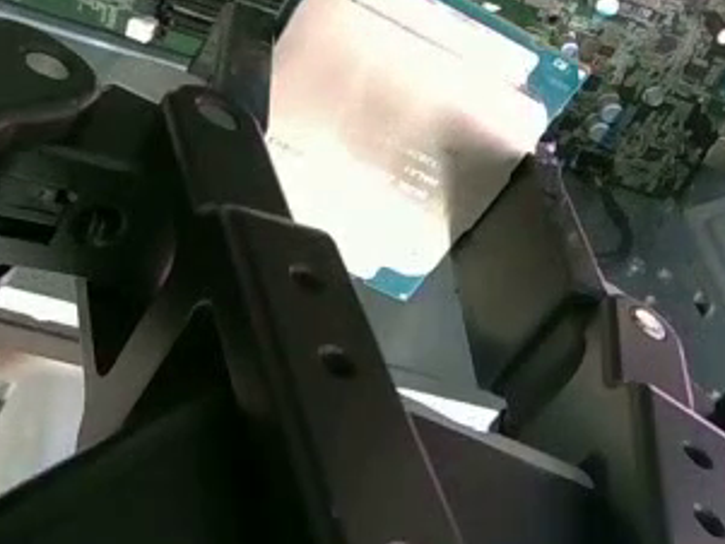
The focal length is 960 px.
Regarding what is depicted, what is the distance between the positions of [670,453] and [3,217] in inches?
2.84

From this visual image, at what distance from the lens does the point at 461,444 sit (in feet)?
0.294

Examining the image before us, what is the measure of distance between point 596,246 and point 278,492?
293mm

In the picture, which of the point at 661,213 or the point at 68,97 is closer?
the point at 68,97

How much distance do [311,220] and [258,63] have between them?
0.032m

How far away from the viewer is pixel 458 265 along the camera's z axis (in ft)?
0.517

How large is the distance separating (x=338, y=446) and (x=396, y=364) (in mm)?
190

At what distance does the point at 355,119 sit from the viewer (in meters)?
0.142

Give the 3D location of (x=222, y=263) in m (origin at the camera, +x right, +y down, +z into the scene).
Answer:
(-0.013, -0.001, 0.086)

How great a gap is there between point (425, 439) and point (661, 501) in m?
0.021

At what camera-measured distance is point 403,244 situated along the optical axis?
0.516 feet

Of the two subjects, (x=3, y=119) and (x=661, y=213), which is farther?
(x=661, y=213)

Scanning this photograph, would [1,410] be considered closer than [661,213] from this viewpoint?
No

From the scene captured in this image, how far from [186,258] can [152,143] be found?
21mm

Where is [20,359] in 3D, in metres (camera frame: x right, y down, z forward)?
(-0.160, 0.041, 0.442)

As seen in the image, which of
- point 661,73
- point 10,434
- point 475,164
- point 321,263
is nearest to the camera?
point 321,263

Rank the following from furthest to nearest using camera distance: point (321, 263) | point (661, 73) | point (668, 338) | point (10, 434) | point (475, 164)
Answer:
point (10, 434) > point (661, 73) > point (475, 164) > point (668, 338) > point (321, 263)

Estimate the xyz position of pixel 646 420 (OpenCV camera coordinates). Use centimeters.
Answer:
(2.9, 1.5, 9.9)

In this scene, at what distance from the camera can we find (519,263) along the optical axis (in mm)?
142

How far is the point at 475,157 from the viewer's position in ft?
0.484

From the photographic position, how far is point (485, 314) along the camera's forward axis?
0.477 feet

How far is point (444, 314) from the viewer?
0.288 metres

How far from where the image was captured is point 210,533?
0.069 meters
